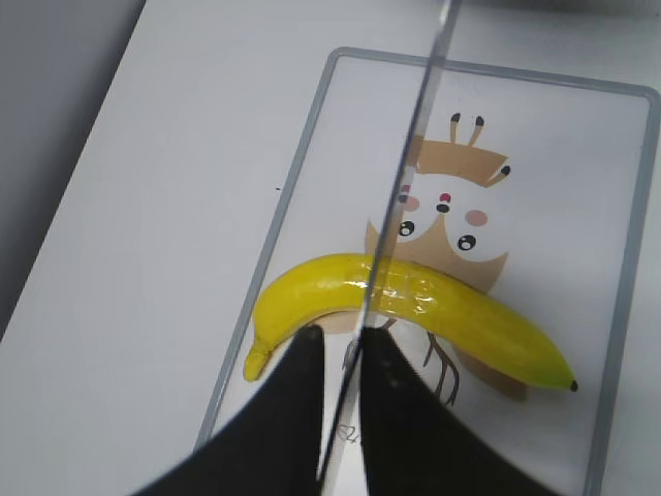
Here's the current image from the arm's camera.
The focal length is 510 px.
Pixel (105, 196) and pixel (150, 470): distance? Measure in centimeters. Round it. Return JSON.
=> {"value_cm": 19}
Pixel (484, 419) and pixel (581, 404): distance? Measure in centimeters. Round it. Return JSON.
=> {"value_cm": 5}
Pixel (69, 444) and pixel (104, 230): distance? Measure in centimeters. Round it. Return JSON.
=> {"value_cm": 15}
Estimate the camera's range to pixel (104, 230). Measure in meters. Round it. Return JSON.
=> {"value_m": 0.37}
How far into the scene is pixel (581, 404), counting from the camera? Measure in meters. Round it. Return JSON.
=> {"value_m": 0.28}
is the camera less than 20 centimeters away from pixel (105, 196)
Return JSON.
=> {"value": false}
